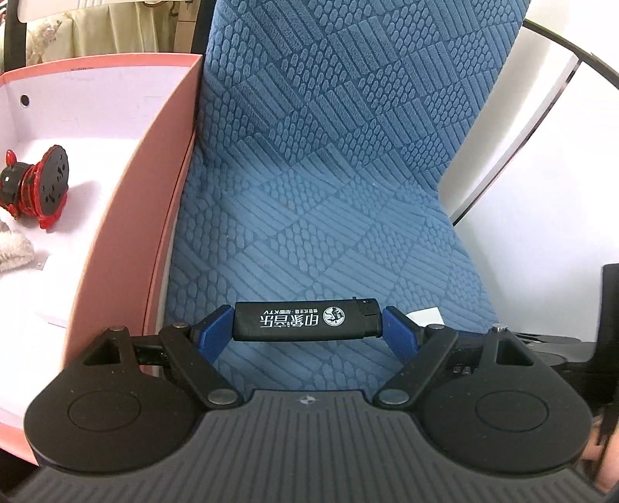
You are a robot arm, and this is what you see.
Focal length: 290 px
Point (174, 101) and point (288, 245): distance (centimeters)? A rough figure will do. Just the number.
15

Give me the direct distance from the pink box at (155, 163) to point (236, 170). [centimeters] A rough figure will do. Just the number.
15

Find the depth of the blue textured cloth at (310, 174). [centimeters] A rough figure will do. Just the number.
33

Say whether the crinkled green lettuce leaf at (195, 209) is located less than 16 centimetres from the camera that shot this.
no crinkled green lettuce leaf visible

